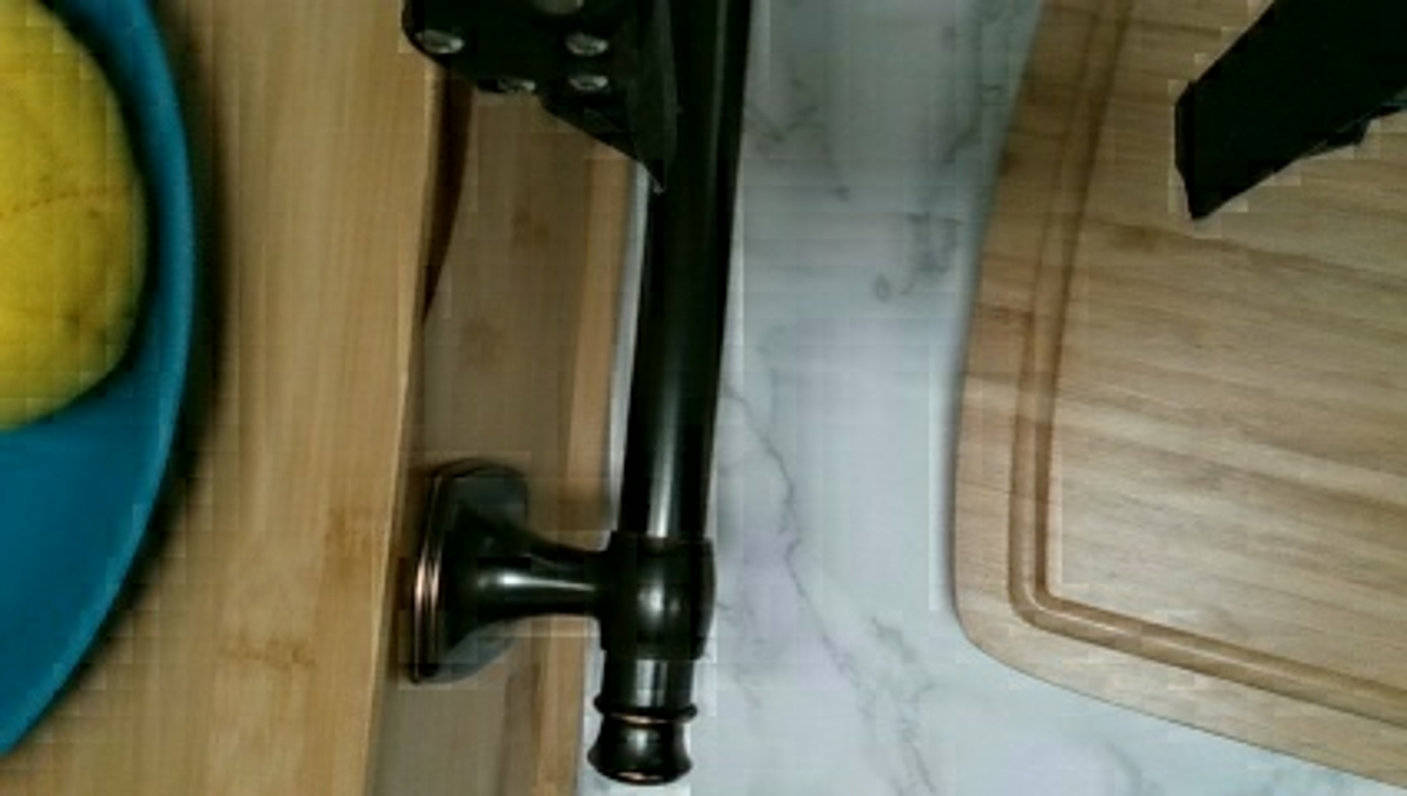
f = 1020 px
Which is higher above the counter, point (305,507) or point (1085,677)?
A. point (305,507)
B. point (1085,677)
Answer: A
